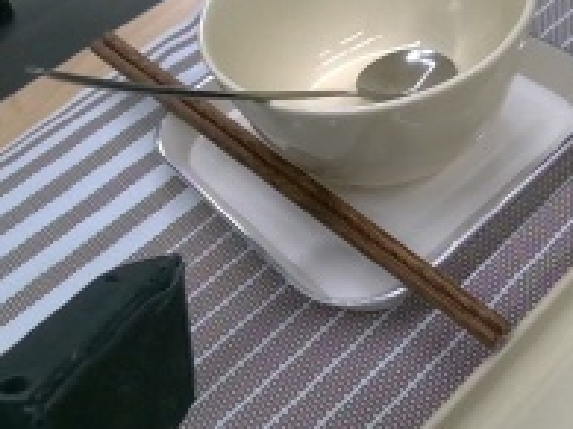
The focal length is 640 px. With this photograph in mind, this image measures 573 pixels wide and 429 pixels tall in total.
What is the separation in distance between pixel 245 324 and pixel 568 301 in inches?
4.54

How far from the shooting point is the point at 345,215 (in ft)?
0.752

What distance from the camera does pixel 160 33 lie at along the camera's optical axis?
16.01 inches

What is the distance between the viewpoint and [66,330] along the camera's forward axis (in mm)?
75

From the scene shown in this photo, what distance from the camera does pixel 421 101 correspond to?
7.51 inches

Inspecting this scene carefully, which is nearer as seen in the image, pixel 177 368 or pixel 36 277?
pixel 177 368

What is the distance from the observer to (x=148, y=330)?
8.2cm

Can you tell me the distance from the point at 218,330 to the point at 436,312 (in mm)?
80

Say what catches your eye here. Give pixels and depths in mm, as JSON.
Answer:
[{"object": "bowl", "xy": [365, 27], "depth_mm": 283}]

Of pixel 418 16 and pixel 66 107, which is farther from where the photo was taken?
pixel 66 107

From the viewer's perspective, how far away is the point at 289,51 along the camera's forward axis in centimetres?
27.3

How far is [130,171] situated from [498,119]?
0.167 m

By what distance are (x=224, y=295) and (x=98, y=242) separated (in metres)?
0.068

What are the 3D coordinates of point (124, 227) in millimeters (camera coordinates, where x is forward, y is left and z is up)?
(287, 67, -6)

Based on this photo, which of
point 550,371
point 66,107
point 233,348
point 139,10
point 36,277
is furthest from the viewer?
point 139,10

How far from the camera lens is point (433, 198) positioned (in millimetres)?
246

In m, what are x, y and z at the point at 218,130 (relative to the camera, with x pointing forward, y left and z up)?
(0.280, 0.027, 0.035)

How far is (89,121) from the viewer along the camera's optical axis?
341mm
